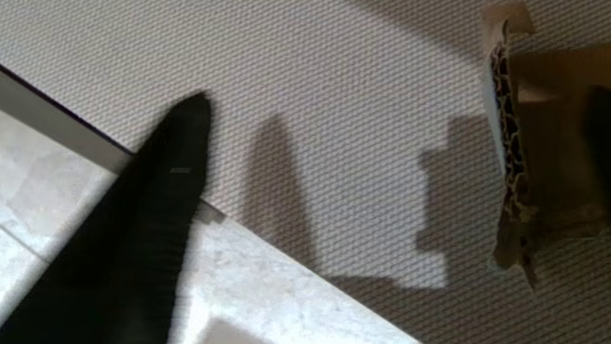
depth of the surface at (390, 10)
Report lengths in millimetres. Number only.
165
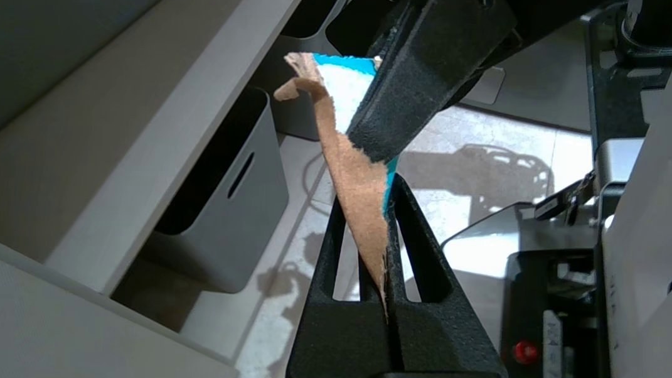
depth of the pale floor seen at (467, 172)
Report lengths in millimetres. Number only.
950
